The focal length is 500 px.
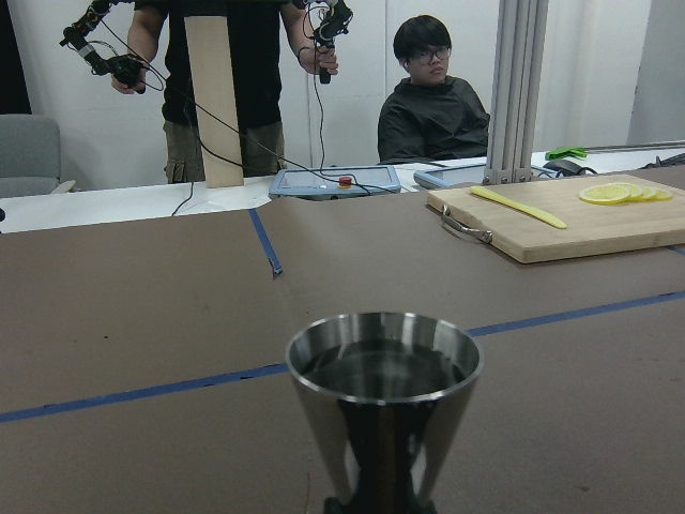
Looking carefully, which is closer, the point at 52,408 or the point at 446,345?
the point at 446,345

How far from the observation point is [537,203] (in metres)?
0.62

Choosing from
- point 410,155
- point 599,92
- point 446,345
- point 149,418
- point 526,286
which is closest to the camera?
point 446,345

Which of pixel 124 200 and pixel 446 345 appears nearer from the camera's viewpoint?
pixel 446 345

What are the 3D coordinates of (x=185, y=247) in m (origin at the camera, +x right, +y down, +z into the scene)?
(-0.176, -0.013, 0.556)

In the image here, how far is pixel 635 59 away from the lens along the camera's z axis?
225.2cm

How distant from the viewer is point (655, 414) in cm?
28.1

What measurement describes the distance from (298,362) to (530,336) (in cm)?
22.8

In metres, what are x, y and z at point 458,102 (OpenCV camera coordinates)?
(0.436, -0.595, 1.881)

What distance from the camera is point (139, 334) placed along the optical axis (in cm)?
38.2

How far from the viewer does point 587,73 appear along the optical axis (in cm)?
250.3

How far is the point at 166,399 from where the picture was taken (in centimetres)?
30.6

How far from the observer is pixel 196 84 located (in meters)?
1.17

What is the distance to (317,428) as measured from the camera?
0.579 ft

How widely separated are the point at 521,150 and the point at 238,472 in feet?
2.14

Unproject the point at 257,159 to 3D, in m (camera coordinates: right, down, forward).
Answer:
(-0.284, -0.334, 1.650)

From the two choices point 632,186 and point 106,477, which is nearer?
point 106,477

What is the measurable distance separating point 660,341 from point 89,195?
1.24 m

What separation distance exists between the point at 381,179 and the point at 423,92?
864mm

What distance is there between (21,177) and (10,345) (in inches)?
78.24

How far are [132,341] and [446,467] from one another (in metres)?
0.25

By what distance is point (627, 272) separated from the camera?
0.46 m

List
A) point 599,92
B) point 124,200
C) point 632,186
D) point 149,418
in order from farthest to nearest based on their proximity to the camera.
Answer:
point 599,92
point 124,200
point 632,186
point 149,418
